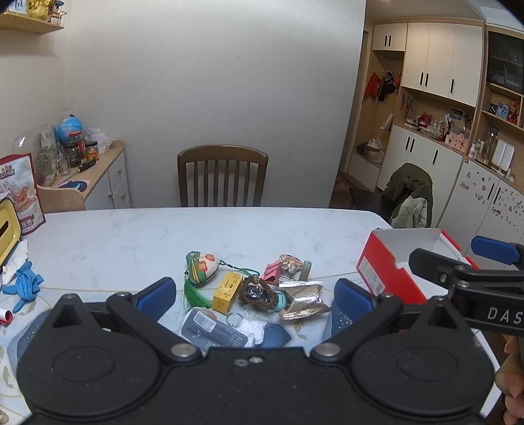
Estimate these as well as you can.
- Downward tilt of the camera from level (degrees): 30°
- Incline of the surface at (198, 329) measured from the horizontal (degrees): 54°
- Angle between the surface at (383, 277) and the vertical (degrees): 0°
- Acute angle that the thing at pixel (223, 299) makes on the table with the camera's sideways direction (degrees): 75°
